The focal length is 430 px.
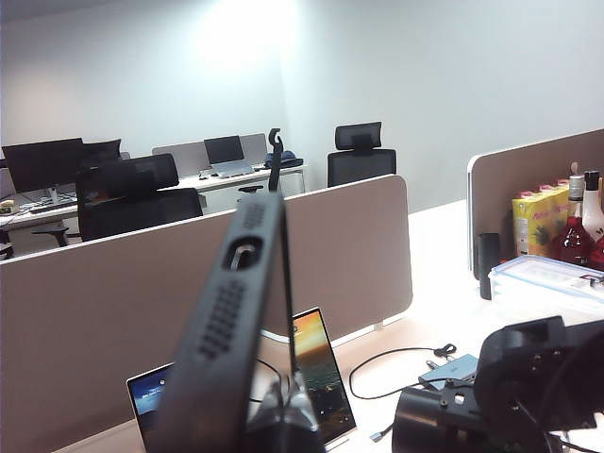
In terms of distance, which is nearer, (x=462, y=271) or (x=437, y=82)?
(x=462, y=271)

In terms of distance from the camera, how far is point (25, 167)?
3.568 meters

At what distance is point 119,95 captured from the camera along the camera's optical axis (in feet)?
14.462

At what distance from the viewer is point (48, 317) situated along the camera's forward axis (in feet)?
2.118

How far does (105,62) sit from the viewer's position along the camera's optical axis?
4307 mm

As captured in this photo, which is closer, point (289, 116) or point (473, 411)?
point (473, 411)

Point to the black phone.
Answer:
(231,322)

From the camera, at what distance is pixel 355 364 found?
2.825 feet

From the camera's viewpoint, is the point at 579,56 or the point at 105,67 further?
the point at 105,67

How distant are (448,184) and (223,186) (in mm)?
1912

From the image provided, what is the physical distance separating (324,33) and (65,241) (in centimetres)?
284.0

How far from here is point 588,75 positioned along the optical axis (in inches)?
82.28

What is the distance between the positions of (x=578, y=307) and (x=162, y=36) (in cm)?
469.6

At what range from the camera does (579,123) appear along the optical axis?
7.165 feet

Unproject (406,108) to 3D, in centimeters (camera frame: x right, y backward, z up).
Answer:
(73.2, -326.7, 90.9)

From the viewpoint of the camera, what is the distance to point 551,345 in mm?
287

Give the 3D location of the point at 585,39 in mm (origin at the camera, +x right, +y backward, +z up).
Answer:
(1326, -2062, 907)

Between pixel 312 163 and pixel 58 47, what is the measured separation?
2.738m
